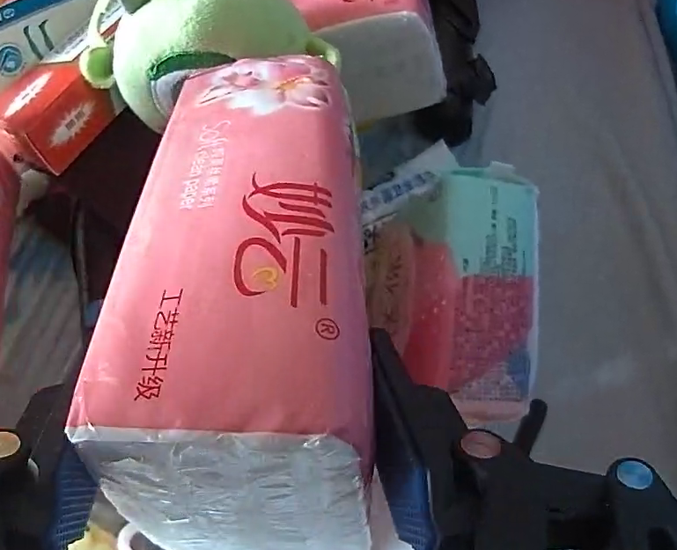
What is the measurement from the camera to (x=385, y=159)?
0.865 ft

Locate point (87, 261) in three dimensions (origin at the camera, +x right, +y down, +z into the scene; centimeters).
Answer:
(-9.7, -0.3, 19.6)

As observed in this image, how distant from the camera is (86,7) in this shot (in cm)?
19.2

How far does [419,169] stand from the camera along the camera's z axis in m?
0.254

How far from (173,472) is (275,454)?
1.9 cm

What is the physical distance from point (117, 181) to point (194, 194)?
95mm

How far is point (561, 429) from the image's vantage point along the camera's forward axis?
226mm

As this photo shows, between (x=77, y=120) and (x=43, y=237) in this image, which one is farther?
(x=43, y=237)

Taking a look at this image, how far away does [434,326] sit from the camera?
0.166 meters

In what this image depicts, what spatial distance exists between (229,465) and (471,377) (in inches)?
3.93

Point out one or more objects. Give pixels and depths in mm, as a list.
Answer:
- green plush (200,44): 139 mm

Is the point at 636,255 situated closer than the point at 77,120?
No

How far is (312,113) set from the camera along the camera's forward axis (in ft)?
0.402

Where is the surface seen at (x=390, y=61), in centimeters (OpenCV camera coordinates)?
(2.1, -7.8, 19.1)

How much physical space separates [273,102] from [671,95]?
35.1 cm

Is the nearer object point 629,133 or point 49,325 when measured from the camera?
point 49,325

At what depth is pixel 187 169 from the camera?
0.366 ft

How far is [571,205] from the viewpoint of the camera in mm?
281
